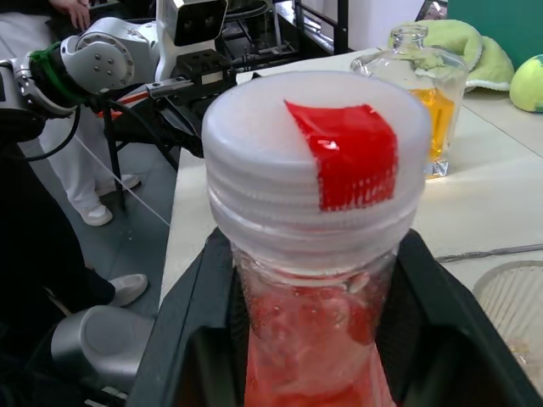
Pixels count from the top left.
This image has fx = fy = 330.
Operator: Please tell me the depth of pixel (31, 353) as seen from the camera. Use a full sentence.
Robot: From where the picture was taken, pixel (31, 353) is about 364 millimetres away.
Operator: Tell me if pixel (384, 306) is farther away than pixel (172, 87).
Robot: Nope.
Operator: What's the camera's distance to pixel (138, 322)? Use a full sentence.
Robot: Seen from the camera, pixel (138, 322) lies at a depth of 413 millimetres.
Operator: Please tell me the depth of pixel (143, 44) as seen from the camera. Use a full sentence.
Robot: From where the picture was taken, pixel (143, 44) is about 296 millimetres away.
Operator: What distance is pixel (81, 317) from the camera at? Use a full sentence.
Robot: Pixel (81, 317) is at a depth of 370 millimetres.
